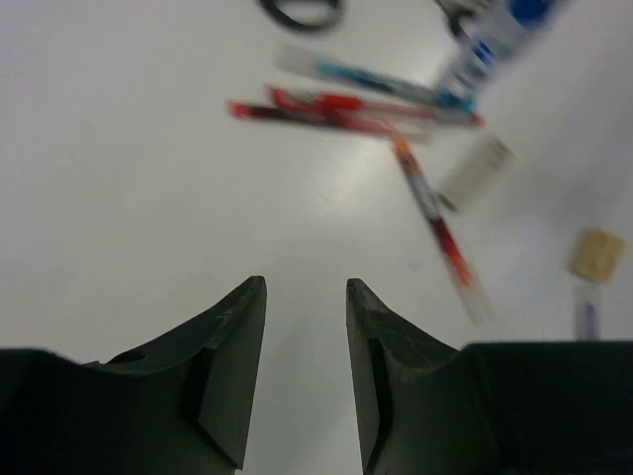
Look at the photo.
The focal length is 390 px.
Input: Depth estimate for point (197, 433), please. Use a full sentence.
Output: The camera is separated from point (197, 433) by 7.0 centimeters.
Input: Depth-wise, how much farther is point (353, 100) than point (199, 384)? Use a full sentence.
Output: The distance from the camera to point (353, 100) minus the distance to point (199, 384) comes out to 19.5 centimeters.
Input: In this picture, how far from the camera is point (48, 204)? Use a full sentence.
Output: The picture puts point (48, 204) at a depth of 27.7 centimeters.
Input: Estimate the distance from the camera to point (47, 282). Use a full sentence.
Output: In camera coordinates, point (47, 282) has a depth of 28.0 centimeters.
